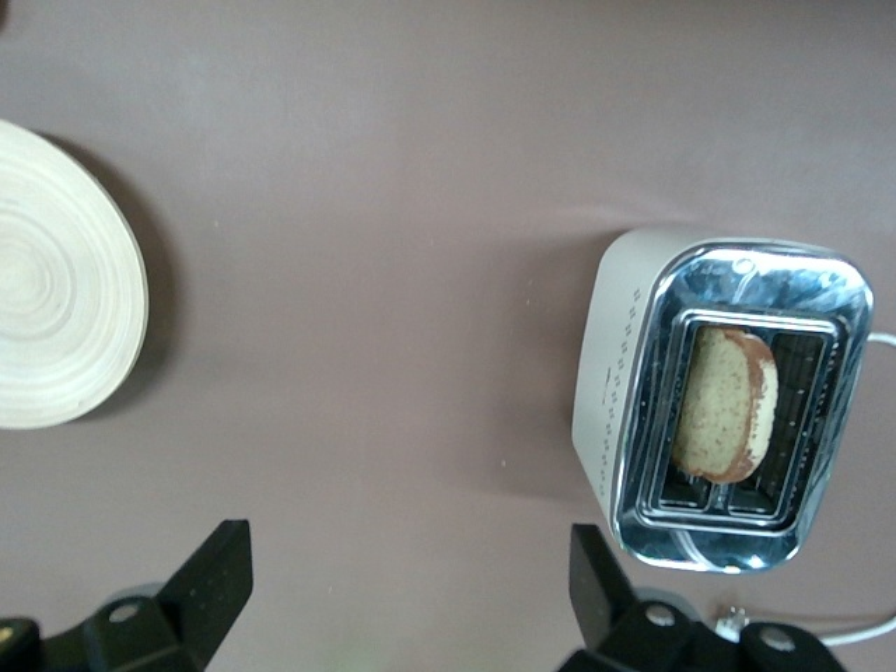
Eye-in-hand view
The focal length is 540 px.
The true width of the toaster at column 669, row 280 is 21.6cm.
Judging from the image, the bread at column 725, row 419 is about 10.6cm long.
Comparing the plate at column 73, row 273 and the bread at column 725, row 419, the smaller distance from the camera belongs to the bread.
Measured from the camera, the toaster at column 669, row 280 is 35.7cm away.
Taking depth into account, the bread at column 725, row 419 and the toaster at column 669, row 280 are 10.0cm apart.
